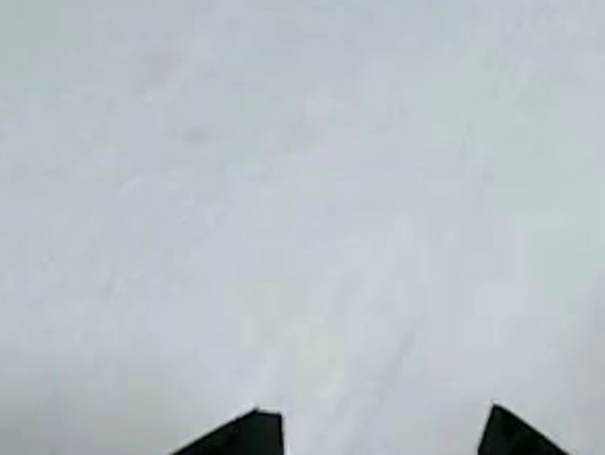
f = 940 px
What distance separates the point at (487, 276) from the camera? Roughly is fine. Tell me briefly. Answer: Estimated at 282 mm.
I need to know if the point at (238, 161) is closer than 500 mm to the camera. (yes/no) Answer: yes
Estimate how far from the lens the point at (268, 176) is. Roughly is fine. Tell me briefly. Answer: 301 mm, roughly.
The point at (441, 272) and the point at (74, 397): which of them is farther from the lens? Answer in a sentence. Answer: I think the point at (441, 272).
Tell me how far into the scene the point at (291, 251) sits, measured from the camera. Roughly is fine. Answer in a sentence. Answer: That's 280 mm.
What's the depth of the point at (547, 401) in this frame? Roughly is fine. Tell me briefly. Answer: Somewhere near 253 mm.
